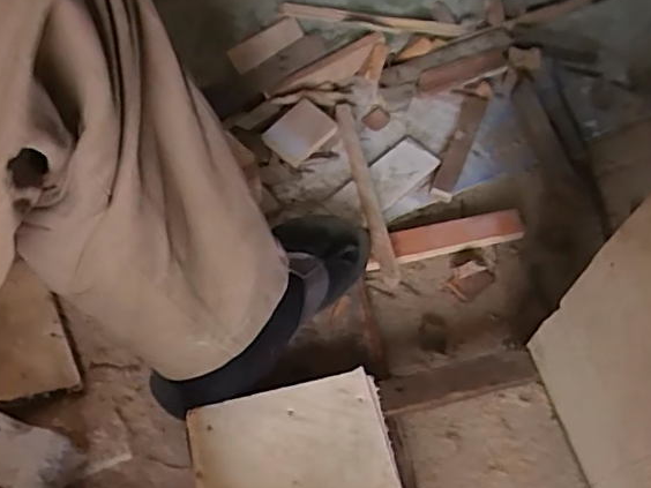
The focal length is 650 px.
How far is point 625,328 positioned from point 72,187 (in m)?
0.406

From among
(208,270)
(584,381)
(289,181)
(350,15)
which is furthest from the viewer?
(350,15)

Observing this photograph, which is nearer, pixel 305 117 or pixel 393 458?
pixel 393 458

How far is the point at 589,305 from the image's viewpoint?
0.534m

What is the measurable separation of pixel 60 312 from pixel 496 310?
0.483 meters

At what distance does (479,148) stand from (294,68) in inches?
10.70

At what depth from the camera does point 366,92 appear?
0.891m

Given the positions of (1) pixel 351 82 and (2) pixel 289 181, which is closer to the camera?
(2) pixel 289 181

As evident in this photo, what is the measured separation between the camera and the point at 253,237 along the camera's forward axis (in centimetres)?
46.4

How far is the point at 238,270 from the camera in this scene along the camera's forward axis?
0.472 meters

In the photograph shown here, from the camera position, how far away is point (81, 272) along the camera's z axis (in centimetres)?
36.6

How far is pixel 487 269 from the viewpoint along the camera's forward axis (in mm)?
748

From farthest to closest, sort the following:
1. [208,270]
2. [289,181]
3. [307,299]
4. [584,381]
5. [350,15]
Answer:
1. [350,15]
2. [289,181]
3. [307,299]
4. [584,381]
5. [208,270]

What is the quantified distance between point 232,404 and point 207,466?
58 mm

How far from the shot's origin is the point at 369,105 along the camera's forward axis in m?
0.881

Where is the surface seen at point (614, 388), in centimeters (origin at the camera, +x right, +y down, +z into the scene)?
(23.7, 11.8, 52.8)

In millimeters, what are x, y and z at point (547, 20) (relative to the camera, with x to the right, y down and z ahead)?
(347, -350, 1009)

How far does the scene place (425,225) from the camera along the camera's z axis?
764 millimetres

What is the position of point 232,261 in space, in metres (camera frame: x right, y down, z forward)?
(-0.066, 0.012, 0.461)

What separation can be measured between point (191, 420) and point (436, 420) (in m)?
0.245

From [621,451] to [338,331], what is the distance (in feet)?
0.922

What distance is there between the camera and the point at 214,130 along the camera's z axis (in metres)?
0.388
